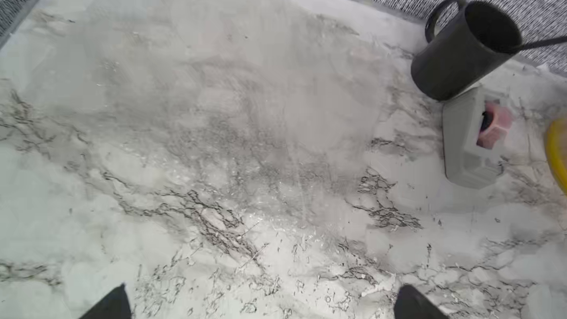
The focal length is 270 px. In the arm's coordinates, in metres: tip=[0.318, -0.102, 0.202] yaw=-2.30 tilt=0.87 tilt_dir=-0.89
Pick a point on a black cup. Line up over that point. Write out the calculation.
Black cup: at (462, 49)
Spot straight below the gripper: (220, 275)
Offset right in the image ≈ 0.275 m
Offset up in the image ≈ 0.235 m
Image right, in the arm's axes = (cos(yaw), sin(yaw)) = (cos(-2.30), sin(-2.30)) = (-0.666, -0.746)
Image up, in the arm's axes = (-sin(yaw), cos(yaw)) = (0.746, -0.666)
Move = offset right × image right + offset up × image up = 0.275 × (-0.666, -0.746) + 0.235 × (0.746, -0.666) = (-0.008, -0.362) m
New position = tip + move = (0.318, -0.102) + (-0.008, -0.362) = (0.310, -0.464) m
Length of the move = √((-0.008)² + (-0.362)²) = 0.362 m
Lined up before the move (within 0.02 m)? 0.362 ≥ 0.02, so no
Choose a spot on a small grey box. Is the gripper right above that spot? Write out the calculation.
Small grey box: at (471, 145)
Spot straight below the gripper: (220, 275)
Offset right in the image ≈ 0.301 m
Offset up in the image ≈ 0.137 m
Image right, in the arm's axes = (cos(yaw), sin(yaw)) = (cos(-2.30), sin(-2.30)) = (-0.666, -0.746)
Image up, in the arm's axes = (-sin(yaw), cos(yaw)) = (0.746, -0.666)
Move = offset right × image right + offset up × image up = 0.301 × (-0.666, -0.746) + 0.137 × (0.746, -0.666) = (-0.098, -0.316) m
New position = tip + move = (0.318, -0.102) + (-0.098, -0.316) = (0.220, -0.418) m
Length of the move = √((-0.098)² + (-0.316)²) = 0.331 m
Lined up (within 0.02 m)? 0.331 ≥ 0.02, so no
